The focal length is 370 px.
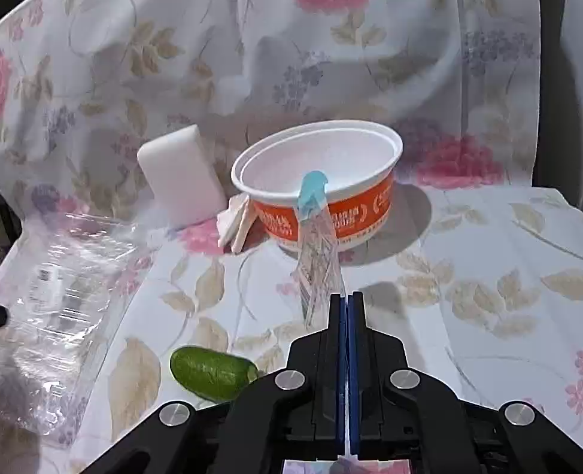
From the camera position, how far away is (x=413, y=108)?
1.107 ft

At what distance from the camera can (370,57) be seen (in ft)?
1.038

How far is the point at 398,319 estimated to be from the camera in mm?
238

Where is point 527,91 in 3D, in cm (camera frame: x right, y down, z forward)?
(23.4, -14.6, 29.6)

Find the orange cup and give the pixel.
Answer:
(334,196)

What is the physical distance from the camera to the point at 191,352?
224 mm

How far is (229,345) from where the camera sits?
25.6 centimetres

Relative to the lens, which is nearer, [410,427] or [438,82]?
[410,427]

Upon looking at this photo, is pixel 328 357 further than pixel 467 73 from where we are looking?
No

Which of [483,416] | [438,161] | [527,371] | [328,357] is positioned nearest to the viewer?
[483,416]

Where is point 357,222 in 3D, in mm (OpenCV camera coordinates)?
(51, -11, 280)

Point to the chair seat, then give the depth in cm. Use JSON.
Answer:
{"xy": [519, 261], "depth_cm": 23.8}

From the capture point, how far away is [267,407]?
0.072 m

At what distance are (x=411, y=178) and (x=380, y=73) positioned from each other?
0.117m

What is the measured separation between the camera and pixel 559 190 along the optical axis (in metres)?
0.467

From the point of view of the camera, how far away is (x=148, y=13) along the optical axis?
0.312 metres

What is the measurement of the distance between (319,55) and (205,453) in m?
0.340

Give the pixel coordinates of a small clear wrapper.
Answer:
[317, 250]

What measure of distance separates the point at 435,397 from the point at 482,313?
175 millimetres

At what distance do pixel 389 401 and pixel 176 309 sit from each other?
0.814 ft
